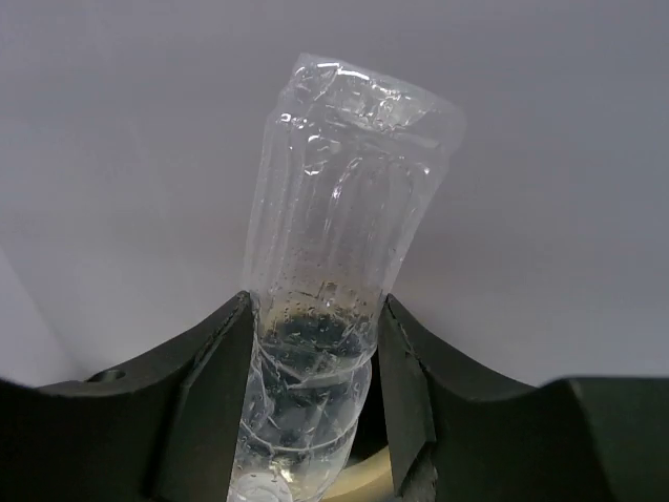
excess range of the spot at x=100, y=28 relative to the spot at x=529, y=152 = 79 mm
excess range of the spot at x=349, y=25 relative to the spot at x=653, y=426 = 299 mm
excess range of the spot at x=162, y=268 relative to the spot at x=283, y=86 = 199 mm
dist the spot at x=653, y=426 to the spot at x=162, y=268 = 606 mm
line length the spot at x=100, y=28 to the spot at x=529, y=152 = 426 mm
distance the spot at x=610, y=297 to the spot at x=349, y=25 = 330 mm
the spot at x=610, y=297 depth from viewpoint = 370 mm
